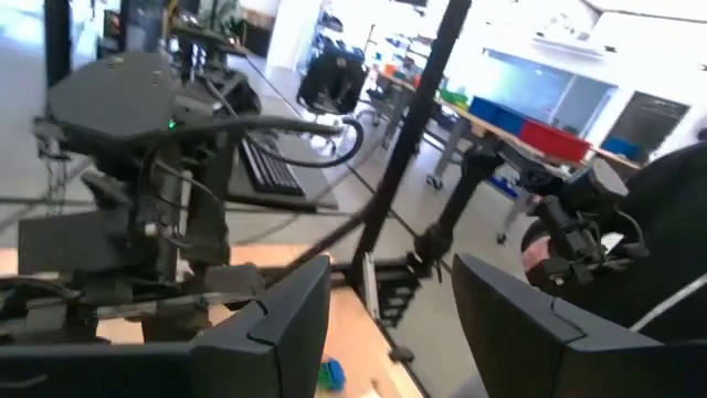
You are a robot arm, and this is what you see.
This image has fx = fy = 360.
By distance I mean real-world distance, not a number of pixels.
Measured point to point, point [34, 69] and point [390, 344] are 4.75 meters apart.
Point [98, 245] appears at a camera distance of 0.22 meters.
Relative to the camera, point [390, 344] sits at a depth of 0.78 meters.
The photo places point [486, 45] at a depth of 5.22 meters.
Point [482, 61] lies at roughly 5.29 meters from the camera.
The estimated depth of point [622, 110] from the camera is 4.75 meters.
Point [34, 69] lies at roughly 3.65 meters from the camera.
